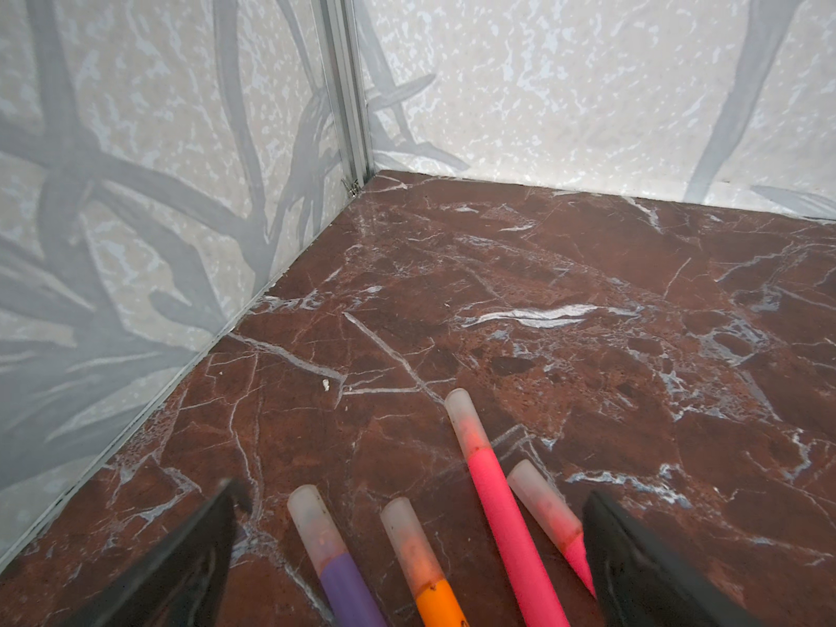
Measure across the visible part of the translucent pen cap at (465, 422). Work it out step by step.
Actual size ~ 3.4 cm
Opposite edges: (452, 391), (477, 450)
Apparent size = sqrt((477 - 452)**2 + (450 - 391)**2) = 64 px
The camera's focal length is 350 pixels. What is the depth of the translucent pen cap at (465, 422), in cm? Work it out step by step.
Distance = focal length * actual size / apparent size = 350 * 3.4 / 64 = 18.6 cm
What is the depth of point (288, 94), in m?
0.36
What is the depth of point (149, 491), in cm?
19.1
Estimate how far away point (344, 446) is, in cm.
20.0
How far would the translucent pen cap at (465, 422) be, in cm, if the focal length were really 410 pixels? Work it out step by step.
Distance = focal length * actual size / apparent size = 410 * 3.4 / 64 = 21.8 cm
